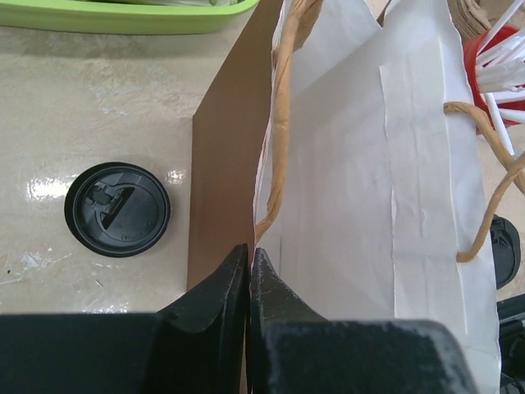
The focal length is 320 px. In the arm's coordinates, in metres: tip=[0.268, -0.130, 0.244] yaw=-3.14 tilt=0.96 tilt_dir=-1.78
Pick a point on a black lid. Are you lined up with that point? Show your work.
Black lid: at (117, 208)
Spot straight below the gripper: (198, 238)
Offset right in the image ≈ -0.083 m
Offset up in the image ≈ 0.030 m
Image right, in the arm's axes = (cos(yaw), sin(yaw)) = (cos(-3.14), sin(-3.14)) = (-1.000, -0.002)
Image up, in the arm's axes = (-sin(yaw), cos(yaw)) = (0.002, -1.000)
Move = offset right × image right + offset up × image up = -0.083 × (-1.000, -0.002) + 0.030 × (0.002, -1.000) = (0.083, -0.030) m
Goal = tip + move = (0.268, -0.130) + (0.083, -0.030) = (0.351, -0.160) m
Distance to move = √(0.083² + (-0.030)²) = 0.088 m
Lined up (within 0.02 m)? 0.088 ≥ 0.02, so no
